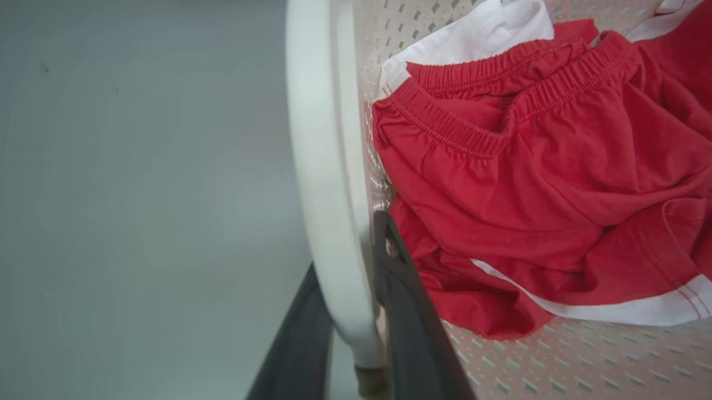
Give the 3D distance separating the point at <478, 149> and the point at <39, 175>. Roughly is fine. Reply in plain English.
About 31 cm, straight-line.
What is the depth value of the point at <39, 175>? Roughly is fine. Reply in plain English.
21 cm from the camera.
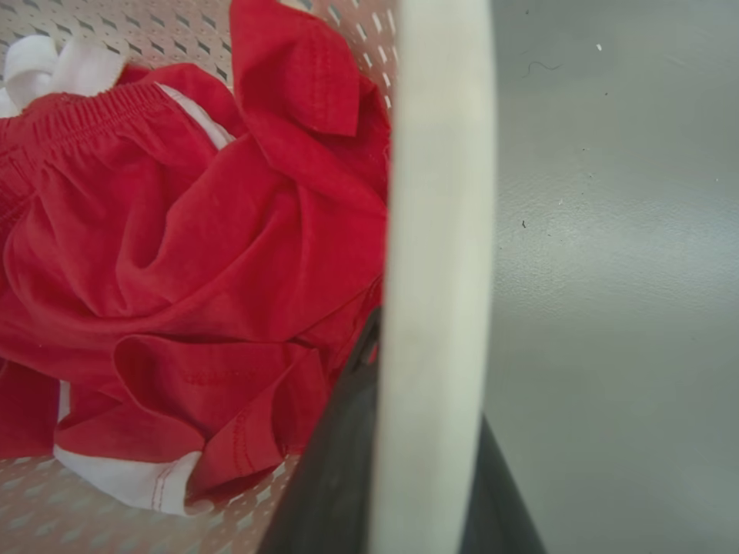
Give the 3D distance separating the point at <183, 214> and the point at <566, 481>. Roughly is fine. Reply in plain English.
About 21 cm, straight-line.
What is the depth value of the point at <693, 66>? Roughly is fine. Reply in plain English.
17 cm from the camera.
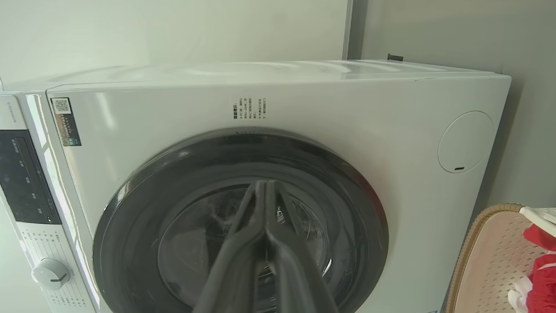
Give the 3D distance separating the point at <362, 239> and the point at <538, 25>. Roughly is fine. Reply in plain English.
About 44 cm, straight-line.
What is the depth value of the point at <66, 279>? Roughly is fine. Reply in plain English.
52 cm from the camera.
